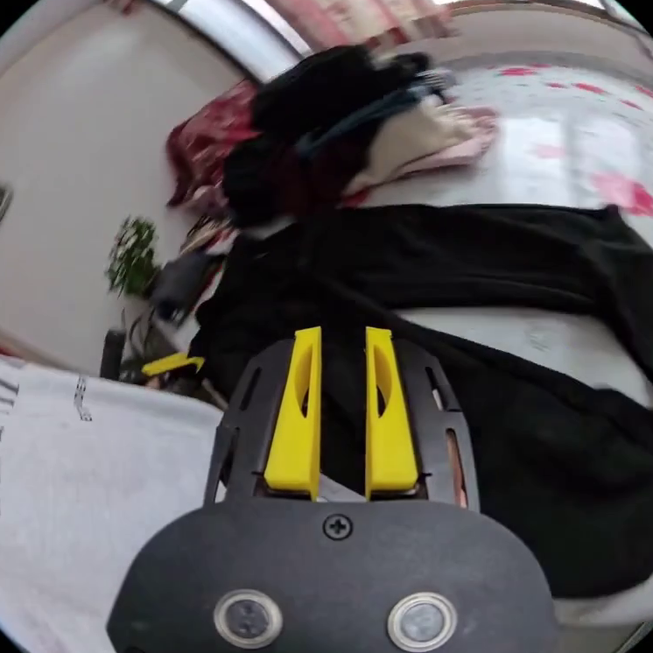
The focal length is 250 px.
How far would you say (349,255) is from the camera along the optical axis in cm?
55.2

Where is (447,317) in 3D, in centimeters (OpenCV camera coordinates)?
(21.0, -1.8, 39.7)

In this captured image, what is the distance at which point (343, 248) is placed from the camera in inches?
22.51

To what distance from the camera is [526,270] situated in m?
0.338

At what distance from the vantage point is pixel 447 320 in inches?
15.50

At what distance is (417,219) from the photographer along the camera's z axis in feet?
1.615

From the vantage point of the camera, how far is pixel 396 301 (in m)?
0.448

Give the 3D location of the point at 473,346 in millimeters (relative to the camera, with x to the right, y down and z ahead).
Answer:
(230, 29, 342)

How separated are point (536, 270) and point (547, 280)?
2.8cm

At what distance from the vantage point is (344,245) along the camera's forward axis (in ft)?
1.872

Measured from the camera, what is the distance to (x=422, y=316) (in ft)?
1.391

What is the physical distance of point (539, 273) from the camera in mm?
322

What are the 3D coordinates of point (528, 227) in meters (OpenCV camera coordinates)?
(0.374, -0.190, 0.346)
